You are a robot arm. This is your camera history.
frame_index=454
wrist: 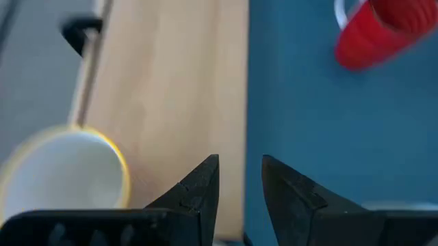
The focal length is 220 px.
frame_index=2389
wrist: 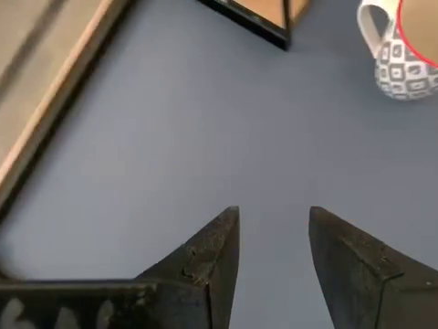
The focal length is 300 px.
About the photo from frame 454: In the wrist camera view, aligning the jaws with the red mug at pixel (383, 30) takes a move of 17.4 cm right and 7.1 cm up.
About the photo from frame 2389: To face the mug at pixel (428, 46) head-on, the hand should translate 13.3 cm right and 6.6 cm up.
